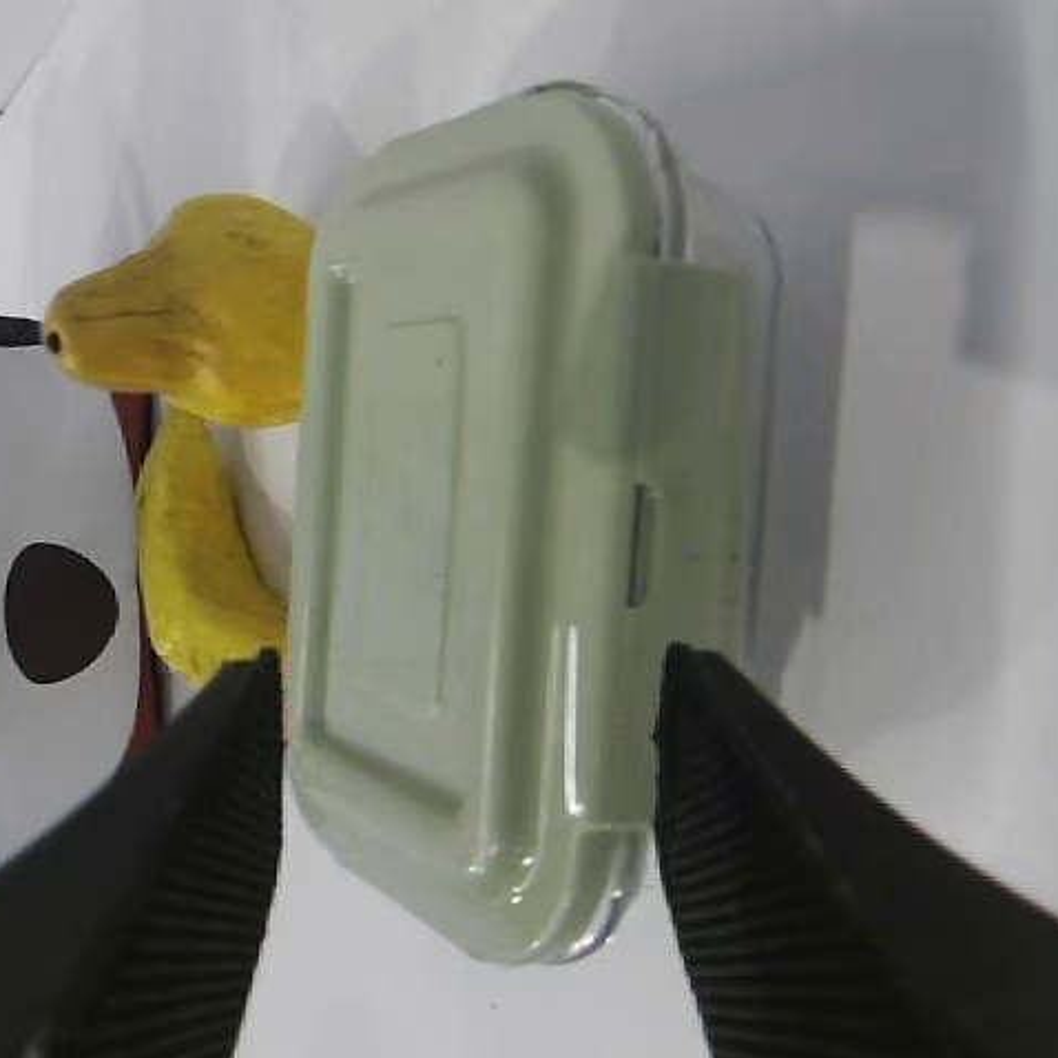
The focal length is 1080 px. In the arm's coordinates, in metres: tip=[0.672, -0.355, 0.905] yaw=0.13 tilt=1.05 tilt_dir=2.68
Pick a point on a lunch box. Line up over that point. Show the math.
Lunch box: pixel (514, 510)
Going straight down, the gripper lands at: (925, 673)
Gap right in the image ≈ -0.033 m
Gap up in the image ≈ 0.026 m
Image right, in the arm's axes = (cos(yaw), sin(yaw)) = (cos(0.13), sin(0.13)) = (0.992, 0.130)
Image up, in the arm's axes = (-sin(yaw), cos(yaw)) = (-0.130, 0.992)
Move = gap right × image right + gap up × image up = -0.033 × (0.992, 0.130) + 0.026 × (-0.130, 0.992) = (-0.036, 0.022) m
Target = tip + move = (0.672, -0.355) + (-0.036, 0.022) = (0.636, -0.333) m
Distance to move = √((-0.036)² + 0.022²) = 0.042 m
Lined up already (within 0.02 m)? 0.042 ≥ 0.02, so no
